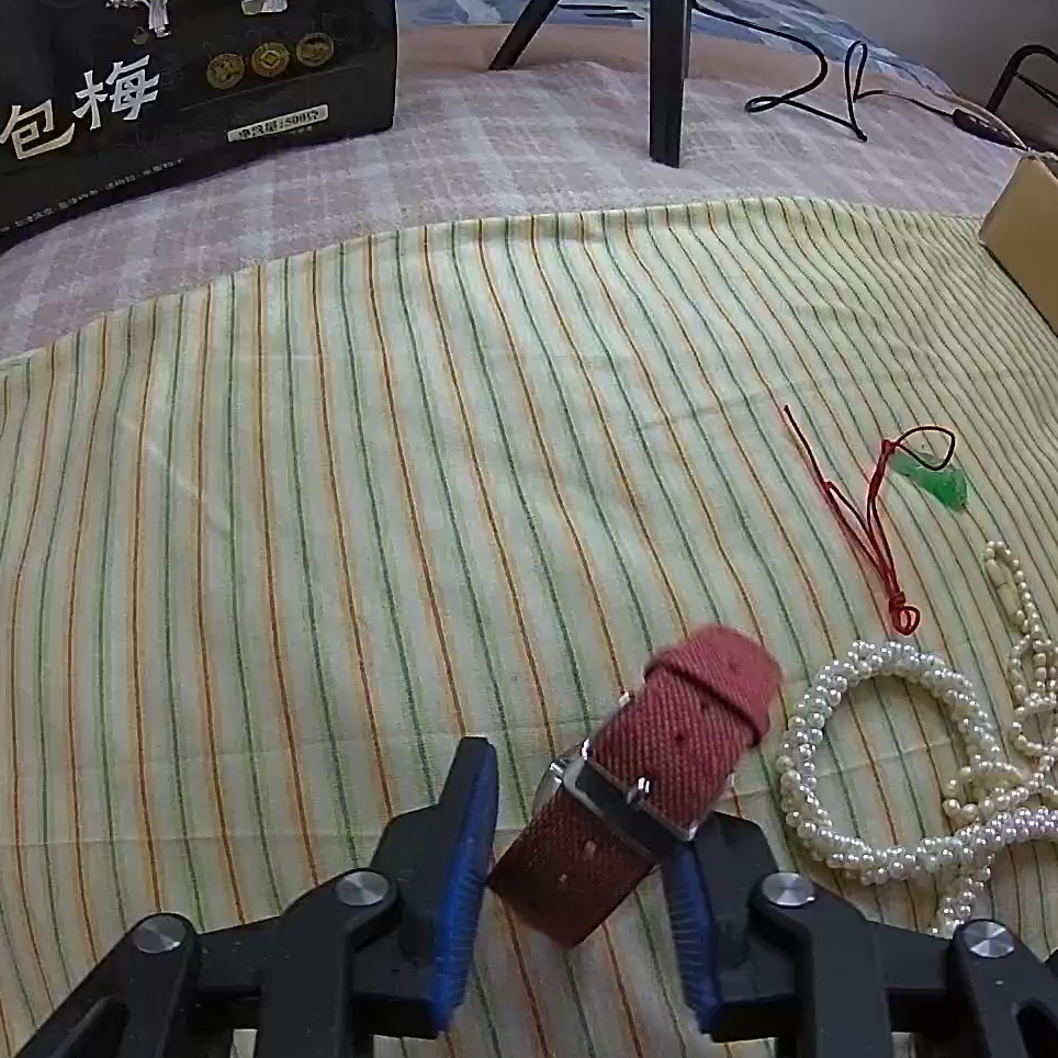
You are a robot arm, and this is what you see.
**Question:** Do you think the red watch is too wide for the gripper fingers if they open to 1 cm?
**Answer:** Yes.

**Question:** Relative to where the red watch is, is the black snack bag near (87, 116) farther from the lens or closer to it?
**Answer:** farther

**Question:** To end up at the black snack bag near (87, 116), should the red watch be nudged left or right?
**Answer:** left

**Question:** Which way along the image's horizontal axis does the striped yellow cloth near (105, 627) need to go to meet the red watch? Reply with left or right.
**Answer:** right

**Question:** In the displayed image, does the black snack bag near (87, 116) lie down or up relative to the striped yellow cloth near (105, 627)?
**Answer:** up

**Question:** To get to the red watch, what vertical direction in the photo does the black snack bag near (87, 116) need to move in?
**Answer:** down

